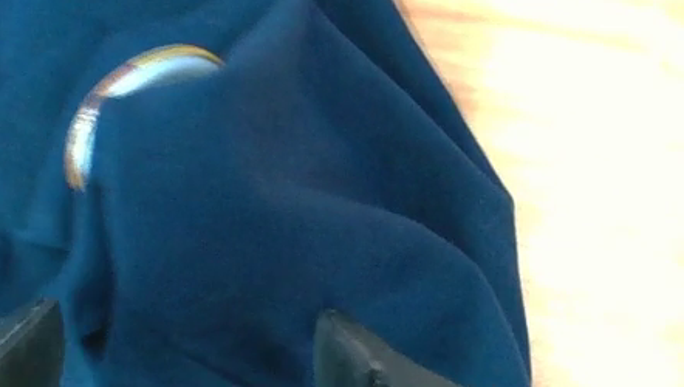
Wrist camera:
Please report the distance between the lens and the spot at pixel (x=413, y=96). I need it in centimeters. Round it. Write numbers in words. Nineteen centimetres
Looking at this photo, what's the depth of the spot at pixel (x=667, y=305) (centimeters)? Round it. Write numbers in words. Nineteen centimetres
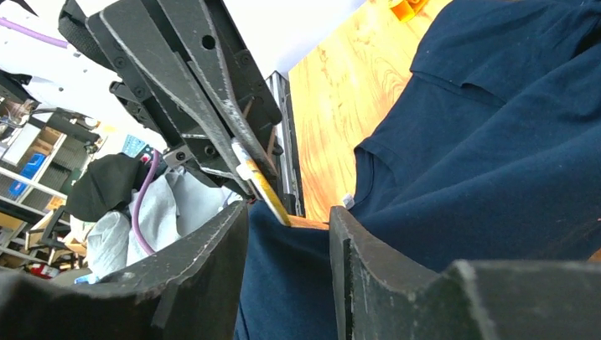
Please report the distance between the lens and the spot at pixel (x=328, y=111). I need it in centimeters. Round it. Write numbers in words. Fifty-four centimetres
Looking at this photo, what's the depth of the spot at pixel (x=441, y=242) (centimeters)? Round it. Write numbers in words. Eighteen centimetres
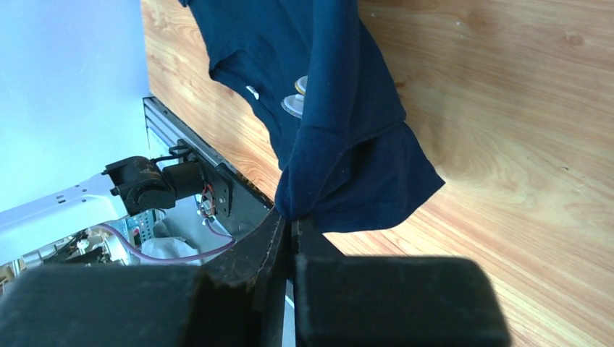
Please report the distance between the lens and the spot at pixel (x=27, y=188). I need it in centimeters. Round it. Write numbers in words. Sixty-six centimetres
Looking at this photo, what's the depth of the spot at pixel (x=164, y=39) (centimeters)? Round it. Write numbers in words. Fifty-six centimetres
